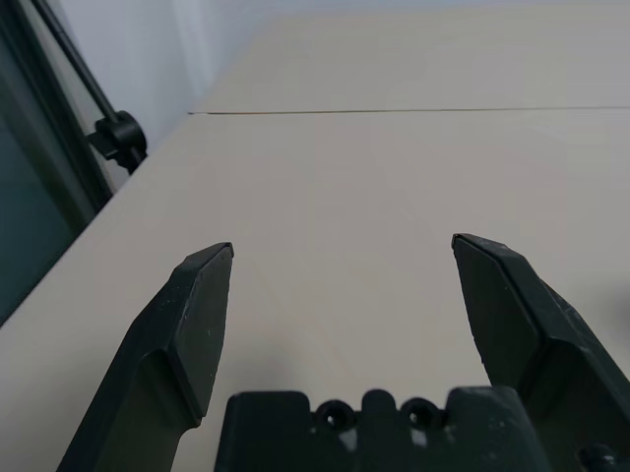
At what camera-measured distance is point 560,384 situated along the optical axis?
7.6 centimetres

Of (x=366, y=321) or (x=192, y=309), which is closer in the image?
(x=192, y=309)

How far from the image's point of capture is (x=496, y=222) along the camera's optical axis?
28.0 cm

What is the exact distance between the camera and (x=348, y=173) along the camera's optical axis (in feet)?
1.104

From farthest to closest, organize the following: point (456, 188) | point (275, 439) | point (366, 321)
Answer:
point (456, 188), point (366, 321), point (275, 439)

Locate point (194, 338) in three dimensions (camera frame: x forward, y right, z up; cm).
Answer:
(8.8, -2.7, -2.3)

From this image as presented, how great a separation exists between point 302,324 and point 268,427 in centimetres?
15.4

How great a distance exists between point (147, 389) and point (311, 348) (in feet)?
0.432

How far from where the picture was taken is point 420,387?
180mm

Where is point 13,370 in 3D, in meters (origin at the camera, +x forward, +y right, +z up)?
(0.193, -0.151, -0.066)

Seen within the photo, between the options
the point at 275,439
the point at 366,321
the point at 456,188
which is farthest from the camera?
the point at 456,188

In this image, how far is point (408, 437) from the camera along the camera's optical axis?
57 mm

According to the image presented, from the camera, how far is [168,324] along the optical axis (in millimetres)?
80

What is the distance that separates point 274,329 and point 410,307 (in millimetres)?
78

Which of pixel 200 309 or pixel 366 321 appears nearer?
pixel 200 309

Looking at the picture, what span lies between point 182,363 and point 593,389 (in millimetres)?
77

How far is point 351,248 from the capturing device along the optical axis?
260 mm

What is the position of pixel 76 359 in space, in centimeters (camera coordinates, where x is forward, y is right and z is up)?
(19.7, -12.2, -6.2)

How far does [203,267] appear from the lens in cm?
9.8

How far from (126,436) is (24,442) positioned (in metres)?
0.145

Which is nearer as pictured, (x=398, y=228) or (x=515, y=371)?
(x=515, y=371)

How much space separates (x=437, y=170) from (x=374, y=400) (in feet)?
0.998

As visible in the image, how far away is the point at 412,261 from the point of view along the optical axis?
24.9 centimetres
